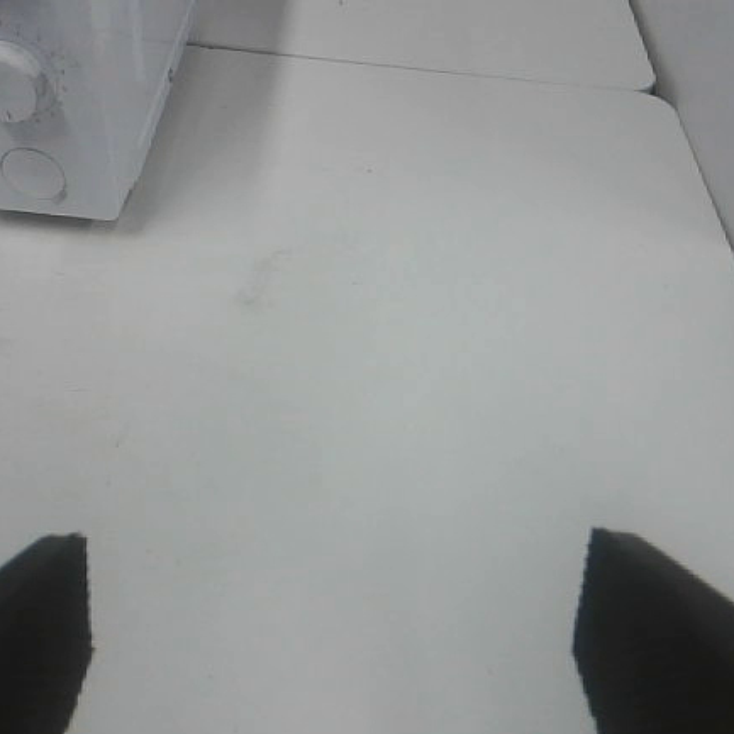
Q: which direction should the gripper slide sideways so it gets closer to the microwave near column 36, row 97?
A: left
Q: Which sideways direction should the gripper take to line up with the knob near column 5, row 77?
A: left
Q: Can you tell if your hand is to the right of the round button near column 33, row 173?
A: yes
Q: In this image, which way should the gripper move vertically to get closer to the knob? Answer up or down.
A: up
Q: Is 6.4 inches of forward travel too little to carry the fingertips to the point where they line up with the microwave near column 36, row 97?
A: yes
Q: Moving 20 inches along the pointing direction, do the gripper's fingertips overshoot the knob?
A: yes
